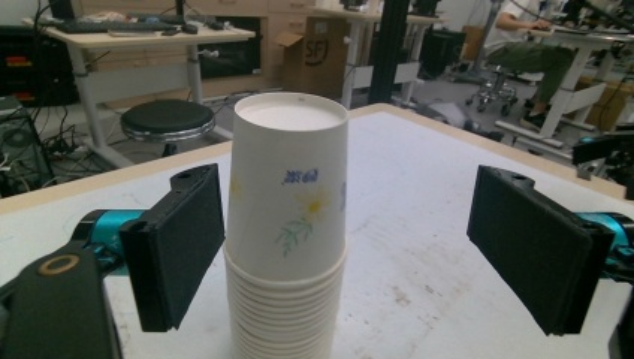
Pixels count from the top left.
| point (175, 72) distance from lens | 178 centimetres |
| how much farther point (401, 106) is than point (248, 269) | 244 centimetres |
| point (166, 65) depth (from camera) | 174 centimetres |
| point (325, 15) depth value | 238 centimetres |
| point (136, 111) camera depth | 115 centimetres |
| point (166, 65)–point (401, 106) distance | 172 centimetres |
